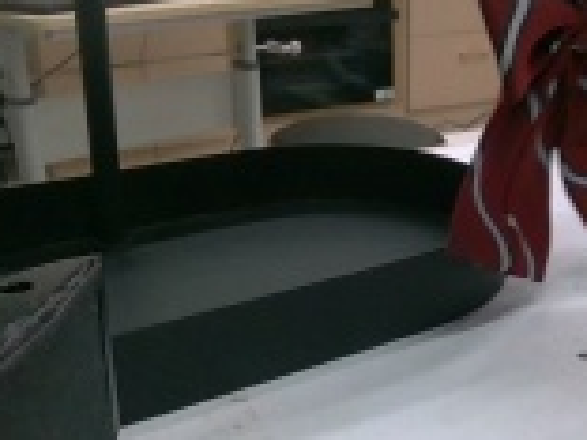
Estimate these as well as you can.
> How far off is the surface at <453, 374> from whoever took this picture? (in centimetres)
26.2cm
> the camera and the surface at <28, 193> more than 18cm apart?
yes
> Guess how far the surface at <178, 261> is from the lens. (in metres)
0.360m
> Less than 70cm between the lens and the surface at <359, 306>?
yes
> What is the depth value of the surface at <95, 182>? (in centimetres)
36.4cm
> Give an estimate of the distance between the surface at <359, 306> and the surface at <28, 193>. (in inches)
6.7in
